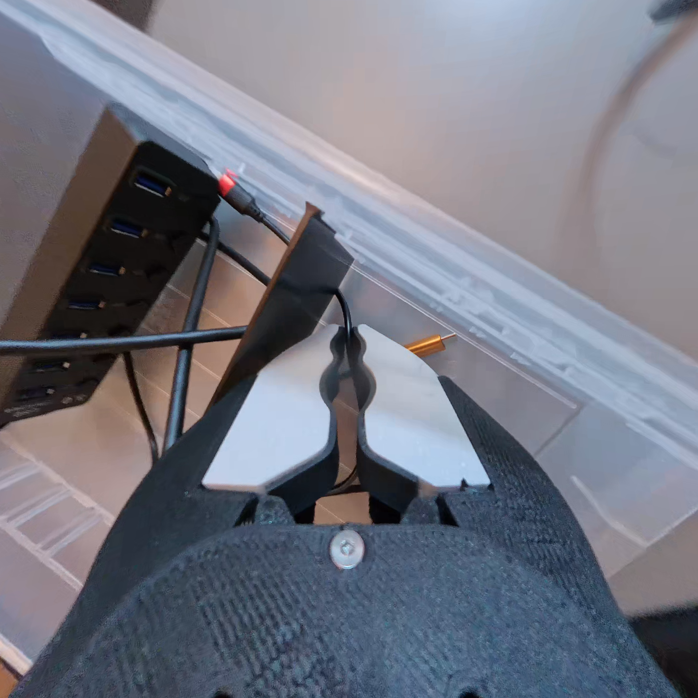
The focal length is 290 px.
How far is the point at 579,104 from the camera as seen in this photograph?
0.394 feet

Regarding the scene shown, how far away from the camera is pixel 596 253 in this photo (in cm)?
12.9

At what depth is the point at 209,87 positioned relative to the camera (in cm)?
15.3

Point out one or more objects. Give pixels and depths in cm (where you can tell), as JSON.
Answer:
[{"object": "flat black slab-like hub", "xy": [298, 298], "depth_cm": 10.3}, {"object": "thin black cable", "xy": [347, 313]}, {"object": "gold-coloured metal plug", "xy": [428, 343], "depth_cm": 14.7}, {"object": "clear plastic storage bin", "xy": [415, 241]}, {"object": "red-and-black plug", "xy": [236, 192], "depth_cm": 12.1}]

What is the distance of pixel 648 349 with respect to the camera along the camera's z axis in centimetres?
13.2

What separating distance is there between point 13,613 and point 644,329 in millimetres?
322

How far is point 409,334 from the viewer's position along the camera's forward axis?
156 mm

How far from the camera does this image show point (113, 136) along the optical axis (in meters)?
0.088

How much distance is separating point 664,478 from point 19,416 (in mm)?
305

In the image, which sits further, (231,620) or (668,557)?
(668,557)

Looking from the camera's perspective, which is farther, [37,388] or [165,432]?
[37,388]

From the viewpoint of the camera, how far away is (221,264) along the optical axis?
0.167 meters

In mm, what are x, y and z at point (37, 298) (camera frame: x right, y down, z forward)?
(-114, -19, 108)

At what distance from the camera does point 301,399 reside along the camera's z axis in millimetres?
86

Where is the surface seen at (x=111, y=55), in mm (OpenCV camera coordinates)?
(-131, -161, 161)

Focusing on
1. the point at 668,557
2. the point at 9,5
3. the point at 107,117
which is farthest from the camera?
the point at 9,5

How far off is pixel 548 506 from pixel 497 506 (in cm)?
1.1

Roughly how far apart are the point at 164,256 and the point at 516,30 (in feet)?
0.564
